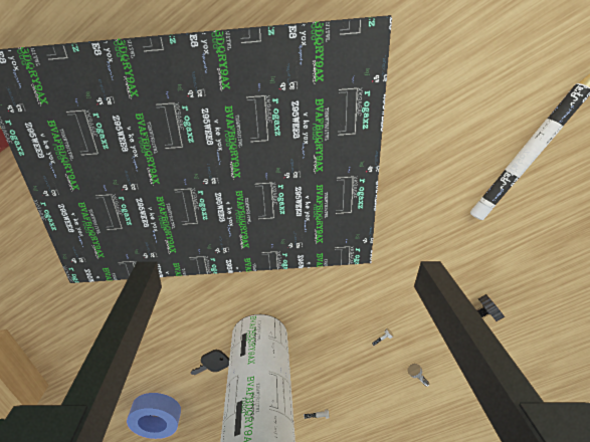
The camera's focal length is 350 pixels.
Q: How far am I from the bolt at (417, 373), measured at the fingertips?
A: 28.5 cm
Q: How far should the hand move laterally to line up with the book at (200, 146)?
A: 5.1 cm left
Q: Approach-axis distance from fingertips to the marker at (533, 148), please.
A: 12.6 cm
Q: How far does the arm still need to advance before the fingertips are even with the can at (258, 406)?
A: 3.2 cm
